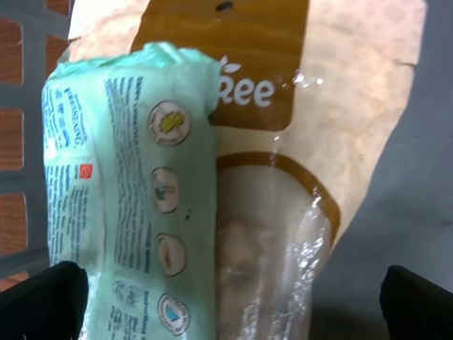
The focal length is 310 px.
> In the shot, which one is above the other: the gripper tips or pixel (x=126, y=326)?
The gripper tips.
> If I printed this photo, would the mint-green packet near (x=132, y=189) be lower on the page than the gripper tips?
No.
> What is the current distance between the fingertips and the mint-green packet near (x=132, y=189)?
Roughly 0.041 meters.
